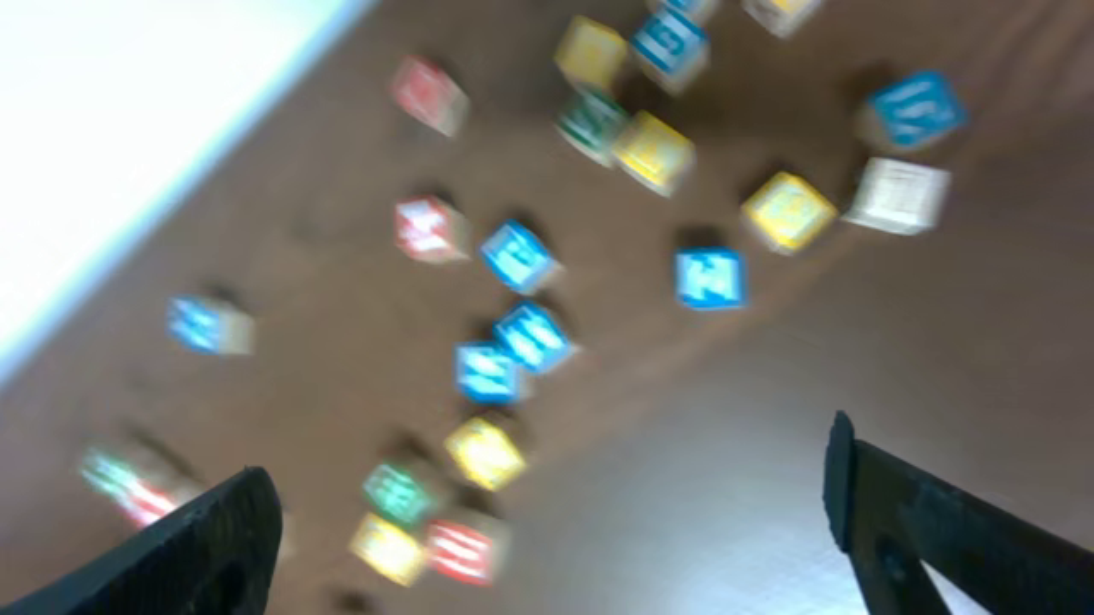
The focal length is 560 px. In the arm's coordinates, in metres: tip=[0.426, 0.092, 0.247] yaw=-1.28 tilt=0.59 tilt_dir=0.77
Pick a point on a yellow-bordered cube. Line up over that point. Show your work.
Yellow-bordered cube: pixel (388, 549)
Going straight down, the gripper lands at: (667, 400)
Offset right in the picture: about -0.167 m
Offset up in the picture: about -0.095 m
Picture right, in the arm's axes = (cos(yaw), sin(yaw)) = (cos(-1.28), sin(-1.28)) = (0.287, -0.958)
Picture up, in the arm's axes = (-sin(yaw), cos(yaw)) = (0.958, 0.287)
Move = offset right * picture right + offset up * picture up = -0.167 * (0.287, -0.958) + (-0.095) * (0.958, 0.287) = (-0.139, 0.133) m
Target = tip + move = (0.426, 0.092) + (-0.139, 0.133) = (0.287, 0.225) m
Length of the move = sqrt((-0.139)^2 + 0.133^2) = 0.192 m
Lined up already (within 0.02 m)? 0.192 >= 0.02, so no
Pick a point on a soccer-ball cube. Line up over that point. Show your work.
Soccer-ball cube: pixel (708, 265)
Going straight down, the gripper lands at: (667, 400)
Offset right in the picture: about 0.026 m
Offset up in the picture: about 0.076 m
Picture right, in the arm's axes = (cos(yaw), sin(yaw)) = (cos(-1.28), sin(-1.28)) = (0.287, -0.958)
Picture up, in the arm's axes = (-sin(yaw), cos(yaw)) = (0.958, 0.287)
Move = offset right * picture right + offset up * picture up = 0.026 * (0.287, -0.958) + 0.076 * (0.958, 0.287) = (0.080, -0.003) m
Target = tip + move = (0.426, 0.092) + (0.080, -0.003) = (0.506, 0.089) m
Length of the move = sqrt(0.080^2 + (-0.003)^2) = 0.080 m
Lined up already (within 0.02 m)? 0.080 >= 0.02, so no
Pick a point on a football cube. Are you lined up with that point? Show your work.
Football cube: pixel (428, 93)
Going straight down, the gripper lands at: (667, 400)
Offset right in the picture: about -0.145 m
Offset up in the picture: about 0.195 m
Picture right, in the arm's axes = (cos(yaw), sin(yaw)) = (cos(-1.28), sin(-1.28)) = (0.287, -0.958)
Picture up, in the arm's axes = (-sin(yaw), cos(yaw)) = (0.958, 0.287)
Move = offset right * picture right + offset up * picture up = -0.145 * (0.287, -0.958) + 0.195 * (0.958, 0.287) = (0.145, 0.195) m
Target = tip + move = (0.426, 0.092) + (0.145, 0.195) = (0.571, 0.287) m
Length of the move = sqrt(0.145^2 + 0.195^2) = 0.243 m
Lined up (within 0.02 m)? 0.243 >= 0.02, so no
